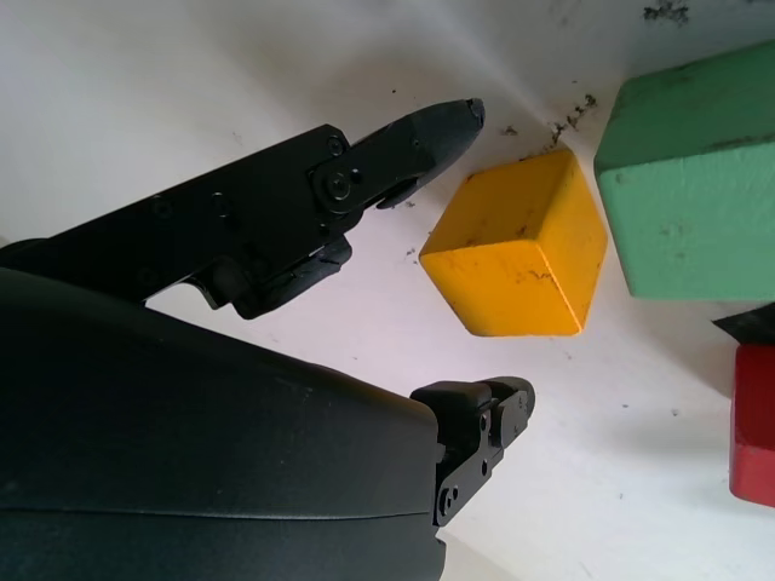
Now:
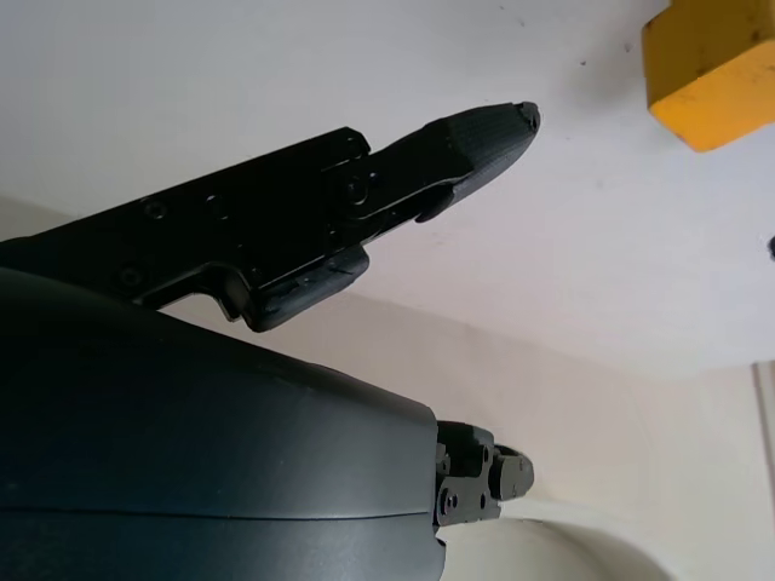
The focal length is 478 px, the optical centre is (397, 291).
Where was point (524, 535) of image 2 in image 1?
out of view
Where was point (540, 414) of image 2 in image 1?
out of view
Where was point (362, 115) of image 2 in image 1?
[386, 351]
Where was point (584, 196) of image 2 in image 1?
[601, 497]
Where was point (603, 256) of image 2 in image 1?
[611, 549]
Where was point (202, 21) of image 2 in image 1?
hidden
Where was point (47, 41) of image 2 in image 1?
[114, 196]
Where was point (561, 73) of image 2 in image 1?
[601, 401]
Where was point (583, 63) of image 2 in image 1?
[627, 402]
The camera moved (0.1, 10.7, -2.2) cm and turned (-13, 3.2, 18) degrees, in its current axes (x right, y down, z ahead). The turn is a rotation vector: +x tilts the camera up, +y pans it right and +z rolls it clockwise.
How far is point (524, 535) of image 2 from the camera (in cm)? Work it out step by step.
In image 1: out of view, so can't triangulate
Depth by eye ≈ 80.1 cm
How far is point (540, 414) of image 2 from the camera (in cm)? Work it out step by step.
In image 1: out of view, so can't triangulate
Depth by eye ≈ 78.4 cm
